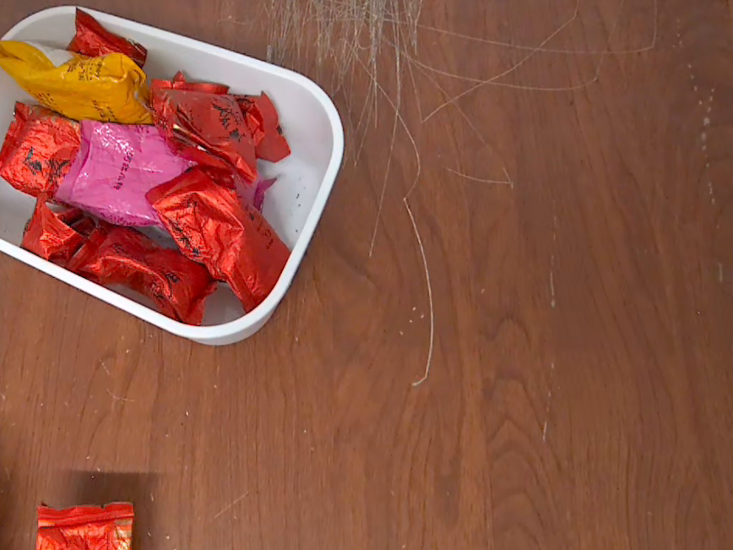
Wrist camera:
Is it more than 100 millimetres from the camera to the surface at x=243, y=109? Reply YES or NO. YES.
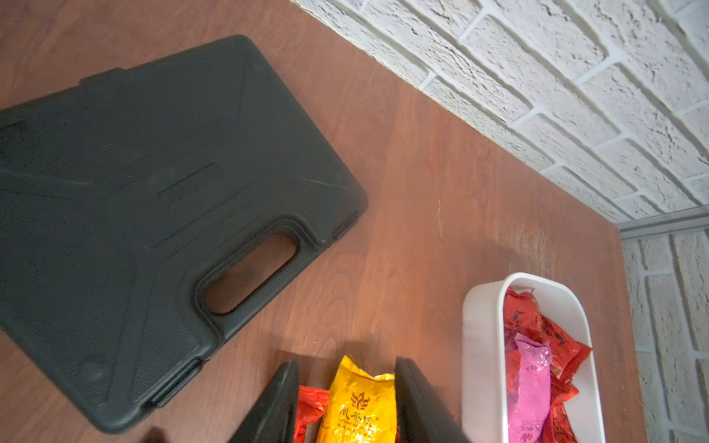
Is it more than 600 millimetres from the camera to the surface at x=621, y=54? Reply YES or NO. NO.
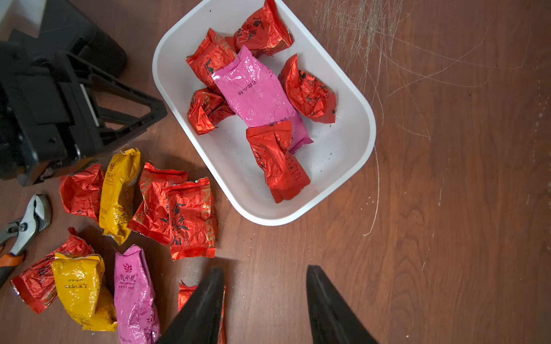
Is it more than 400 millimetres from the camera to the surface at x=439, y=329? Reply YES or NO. NO.
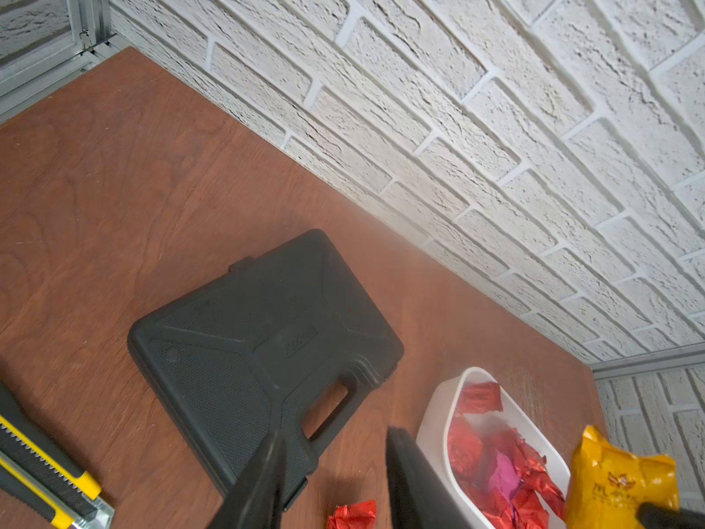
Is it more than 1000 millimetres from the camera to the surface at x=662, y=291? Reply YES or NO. NO.
